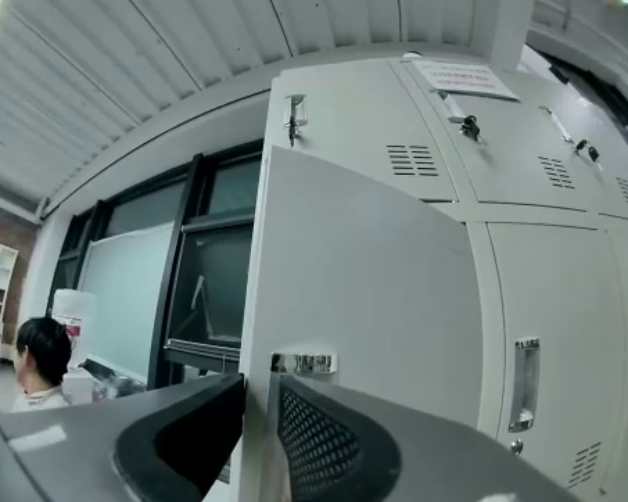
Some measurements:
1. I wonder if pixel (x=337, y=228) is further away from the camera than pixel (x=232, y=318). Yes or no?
no
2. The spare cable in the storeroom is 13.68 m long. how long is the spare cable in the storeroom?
The spare cable is 13.68 m long.
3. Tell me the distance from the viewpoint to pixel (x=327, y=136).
It's 33.4cm away.
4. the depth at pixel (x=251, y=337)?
About 10.1cm from the camera.
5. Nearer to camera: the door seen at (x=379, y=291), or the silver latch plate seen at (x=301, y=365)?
Should be the silver latch plate.
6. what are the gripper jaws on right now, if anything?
The jaws are at the edge of the open locker door, near its silver handle, and look to be touching or gripping it.
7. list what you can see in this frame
Pale metal lockers with handles and keys, a paper sign, dark-framed windows, a light blind, a person with dark hair, a white ribbed ceiling and the gripper jaws.
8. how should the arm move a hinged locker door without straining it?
Hold it by the handle or edge and swing it slowly along its hinge arc rather than pulling straight.
